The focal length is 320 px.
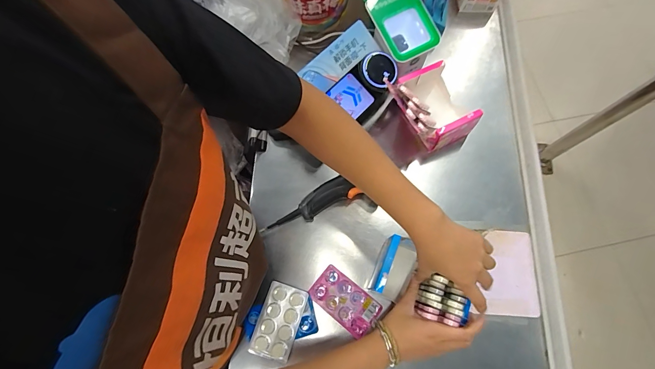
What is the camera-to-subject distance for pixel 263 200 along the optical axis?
23.52 inches

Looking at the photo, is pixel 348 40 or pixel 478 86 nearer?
pixel 348 40

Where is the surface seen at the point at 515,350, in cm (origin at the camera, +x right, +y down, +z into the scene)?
(30.0, 26.6, 51.9)

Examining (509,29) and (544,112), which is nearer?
(509,29)

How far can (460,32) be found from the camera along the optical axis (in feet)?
2.33

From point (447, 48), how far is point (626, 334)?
4.648 ft

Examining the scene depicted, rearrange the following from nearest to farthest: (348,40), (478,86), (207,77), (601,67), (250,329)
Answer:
(207,77)
(250,329)
(348,40)
(478,86)
(601,67)

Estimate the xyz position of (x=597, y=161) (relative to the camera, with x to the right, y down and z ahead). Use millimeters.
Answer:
(1202, -101, 1446)

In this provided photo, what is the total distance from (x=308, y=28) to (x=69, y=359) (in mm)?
620

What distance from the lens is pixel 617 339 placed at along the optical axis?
1287 millimetres

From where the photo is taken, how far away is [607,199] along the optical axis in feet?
4.68

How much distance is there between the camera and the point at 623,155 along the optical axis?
1.46 m

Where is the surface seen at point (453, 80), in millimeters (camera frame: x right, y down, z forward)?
(263, -217, 675)

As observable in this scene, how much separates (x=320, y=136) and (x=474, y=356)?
43.3cm

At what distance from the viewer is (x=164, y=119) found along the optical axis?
0.25 meters

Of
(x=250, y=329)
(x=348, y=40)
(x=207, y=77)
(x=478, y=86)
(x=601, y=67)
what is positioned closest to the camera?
(x=207, y=77)

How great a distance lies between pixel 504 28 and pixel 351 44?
1.232 feet

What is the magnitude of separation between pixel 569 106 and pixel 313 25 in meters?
1.53

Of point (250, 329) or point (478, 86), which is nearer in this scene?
point (250, 329)

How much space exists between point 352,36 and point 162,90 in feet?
1.46

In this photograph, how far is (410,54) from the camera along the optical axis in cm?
60.8

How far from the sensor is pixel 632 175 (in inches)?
57.35

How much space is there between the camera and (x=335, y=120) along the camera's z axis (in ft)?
1.21
